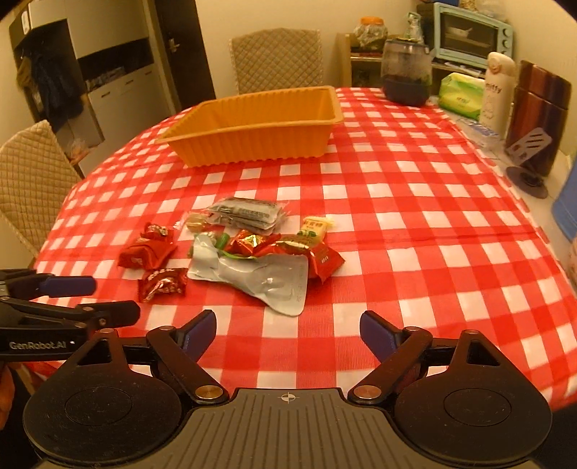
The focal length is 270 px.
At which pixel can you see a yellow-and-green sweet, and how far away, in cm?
(312, 228), 25.7 cm

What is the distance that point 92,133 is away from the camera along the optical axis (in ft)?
5.66

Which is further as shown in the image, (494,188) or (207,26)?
(207,26)

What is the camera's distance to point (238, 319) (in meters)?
0.21

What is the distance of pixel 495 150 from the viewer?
0.37m

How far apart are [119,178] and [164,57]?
308.3 cm

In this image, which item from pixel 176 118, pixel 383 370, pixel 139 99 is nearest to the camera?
pixel 383 370

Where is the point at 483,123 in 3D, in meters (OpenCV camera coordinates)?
(0.408, -0.264, 0.408)

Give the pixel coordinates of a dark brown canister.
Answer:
(538, 115)

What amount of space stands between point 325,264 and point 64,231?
437 millimetres

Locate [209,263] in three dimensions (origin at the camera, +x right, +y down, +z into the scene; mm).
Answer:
(-69, 12, 230)

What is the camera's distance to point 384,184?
312mm

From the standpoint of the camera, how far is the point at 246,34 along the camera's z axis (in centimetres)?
94.7

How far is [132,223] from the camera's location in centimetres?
32.2

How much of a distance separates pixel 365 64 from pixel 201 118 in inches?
45.97

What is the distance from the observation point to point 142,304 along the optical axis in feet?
0.75

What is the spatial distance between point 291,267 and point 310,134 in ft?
0.66

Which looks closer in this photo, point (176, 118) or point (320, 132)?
point (320, 132)

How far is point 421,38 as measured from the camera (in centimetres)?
86.9
